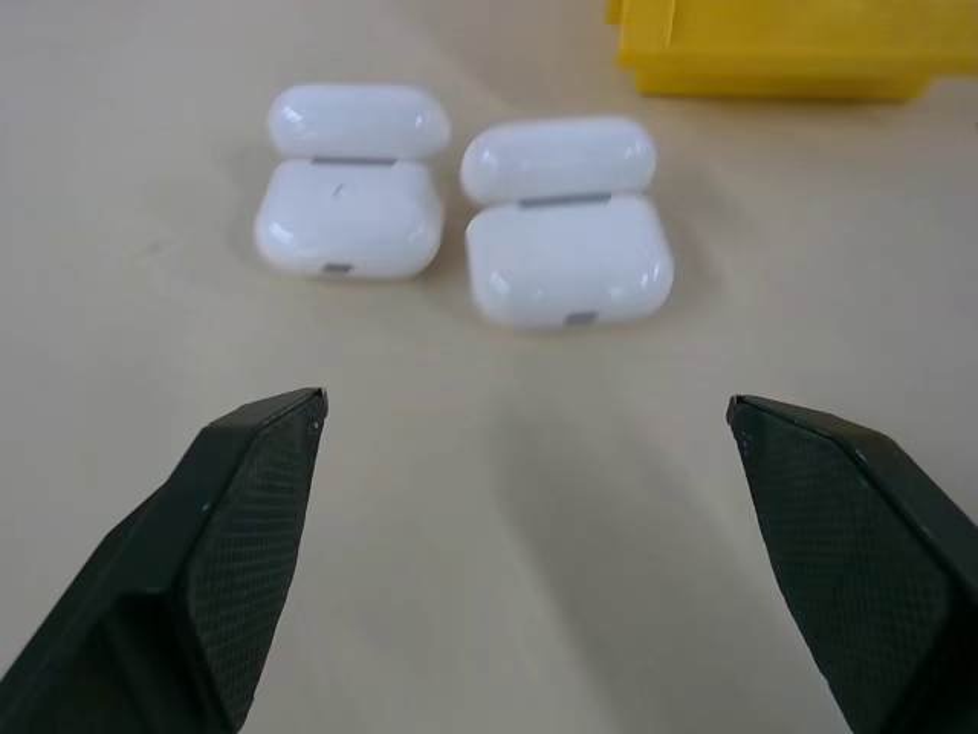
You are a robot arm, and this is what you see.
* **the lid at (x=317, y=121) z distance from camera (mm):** 162
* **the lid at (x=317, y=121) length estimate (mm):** 50
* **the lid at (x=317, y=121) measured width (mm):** 19
